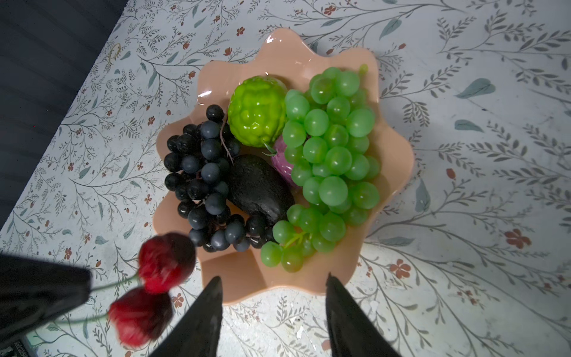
closer: the surface at (199, 328) or the surface at (162, 296) ... the surface at (199, 328)
the surface at (463, 185) distance to camera ... 182mm
camera depth of the surface at (505, 120) ... 185mm
true distance the surface at (463, 185) to the surface at (412, 177) ... 40mm
